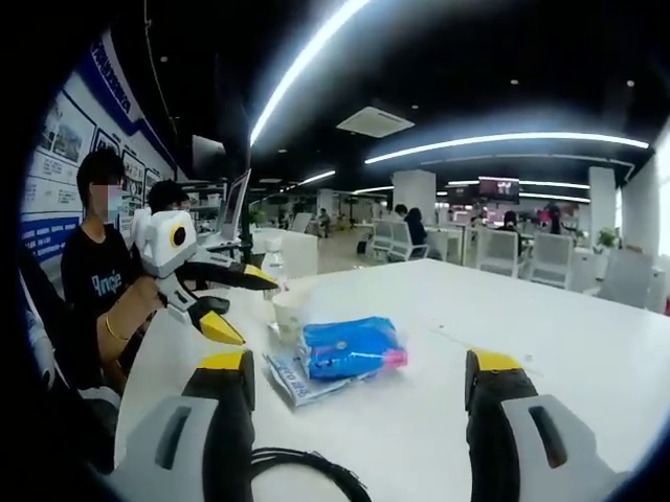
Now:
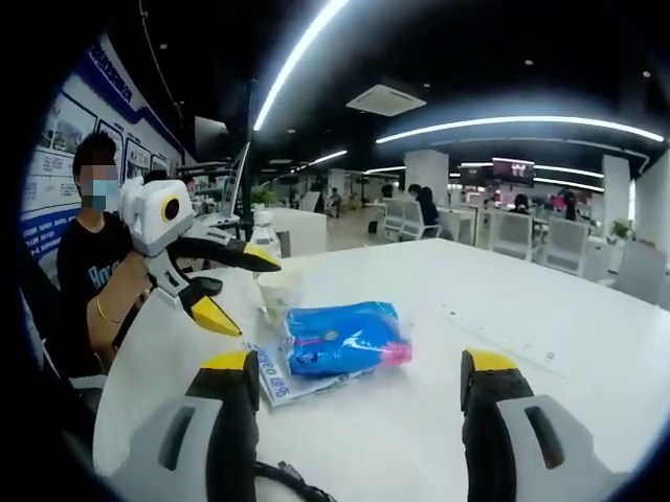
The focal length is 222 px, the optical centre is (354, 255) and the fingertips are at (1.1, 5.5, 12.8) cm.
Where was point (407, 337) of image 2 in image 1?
[404, 345]
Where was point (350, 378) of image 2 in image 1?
[357, 380]
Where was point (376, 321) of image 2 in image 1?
[376, 333]
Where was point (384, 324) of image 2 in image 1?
[384, 336]
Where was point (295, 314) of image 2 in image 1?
[310, 328]
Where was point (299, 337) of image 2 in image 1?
[315, 347]
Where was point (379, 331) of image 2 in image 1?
[379, 341]
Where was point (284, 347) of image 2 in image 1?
[302, 356]
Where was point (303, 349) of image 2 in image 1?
[318, 357]
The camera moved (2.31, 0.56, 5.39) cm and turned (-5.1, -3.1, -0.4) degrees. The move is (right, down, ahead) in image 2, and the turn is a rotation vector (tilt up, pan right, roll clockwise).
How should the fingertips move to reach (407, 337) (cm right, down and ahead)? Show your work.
Match in image 1: (404, 345)
Lens distortion: too large to triangulate
Depth by eye ≈ 23.1 cm
Right of the camera ≈ 6.0 cm
Down from the camera ≈ 9.2 cm
Offset = (right, down, depth) − fingertips = (6.0, 9.2, 23.1) − (1.1, 5.5, 12.8) = (4.9, 3.7, 10.3) cm
Would the fingertips close on that exact spot? no
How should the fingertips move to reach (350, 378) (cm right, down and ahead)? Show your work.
Match in image 1: (357, 380)
Lens distortion: too large to triangulate
Depth by eye ≈ 21.8 cm
Right of the camera ≈ -0.5 cm
Down from the camera ≈ 13.5 cm
Offset = (right, down, depth) − fingertips = (-0.5, 13.5, 21.8) − (1.1, 5.5, 12.8) = (-1.6, 8.0, 9.0) cm
Would the fingertips close on that exact spot? no
